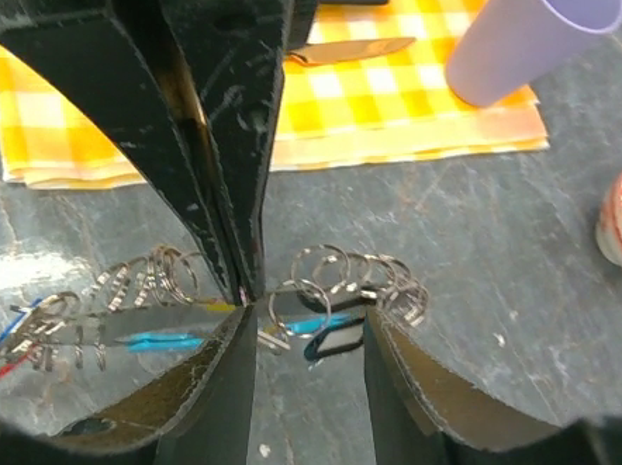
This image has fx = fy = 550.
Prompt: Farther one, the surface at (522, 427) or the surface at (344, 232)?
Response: The surface at (344, 232), by depth.

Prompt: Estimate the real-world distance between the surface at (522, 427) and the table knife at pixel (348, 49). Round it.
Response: I'd say 43 cm.

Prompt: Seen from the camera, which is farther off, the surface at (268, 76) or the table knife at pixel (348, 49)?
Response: The table knife at pixel (348, 49) is more distant.

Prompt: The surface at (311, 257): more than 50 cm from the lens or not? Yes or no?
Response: No.

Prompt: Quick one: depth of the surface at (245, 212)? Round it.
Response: Estimated at 15 cm.

